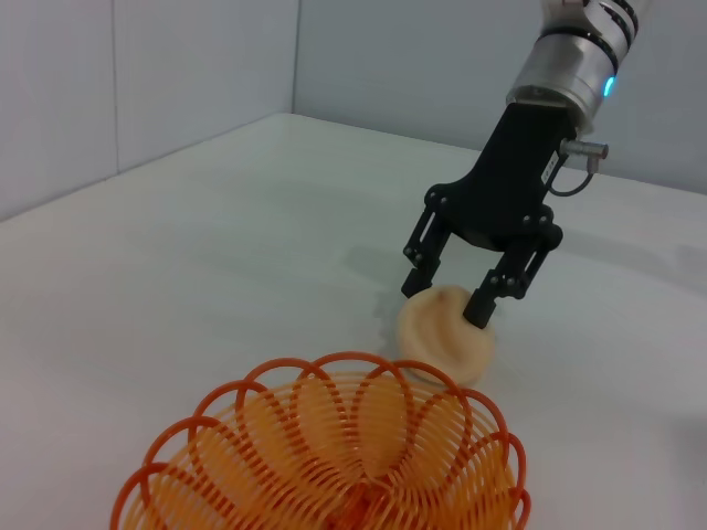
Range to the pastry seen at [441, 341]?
40.3 centimetres
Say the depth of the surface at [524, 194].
38.7 centimetres
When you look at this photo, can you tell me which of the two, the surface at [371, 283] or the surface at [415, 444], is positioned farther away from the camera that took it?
the surface at [371, 283]
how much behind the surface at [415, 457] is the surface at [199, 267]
17.7 centimetres
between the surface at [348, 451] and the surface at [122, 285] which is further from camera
the surface at [122, 285]
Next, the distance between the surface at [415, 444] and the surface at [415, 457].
0.7 centimetres
